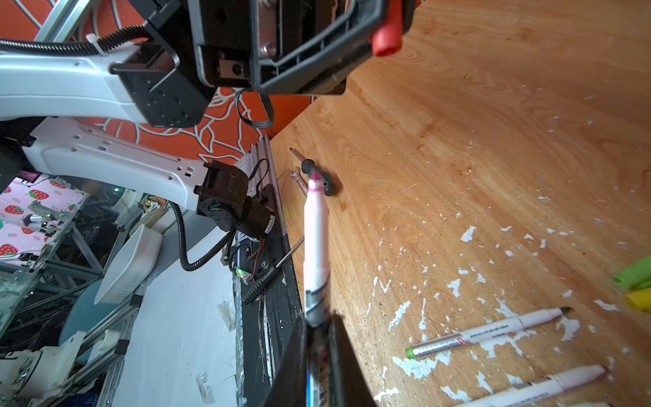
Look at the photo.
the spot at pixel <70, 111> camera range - 0.237 m
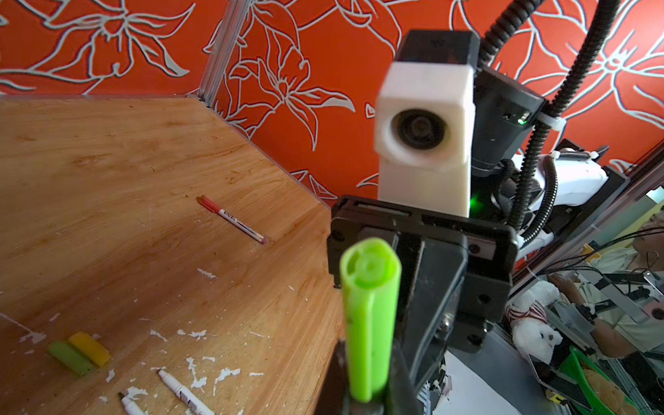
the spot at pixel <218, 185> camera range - 0.611 m
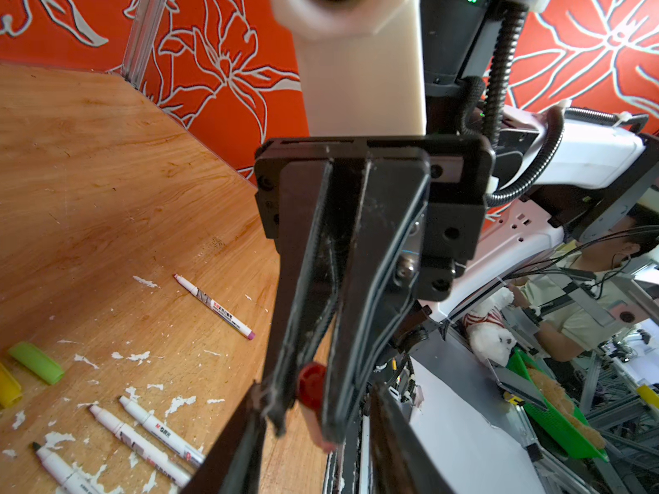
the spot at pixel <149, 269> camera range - 0.345 m
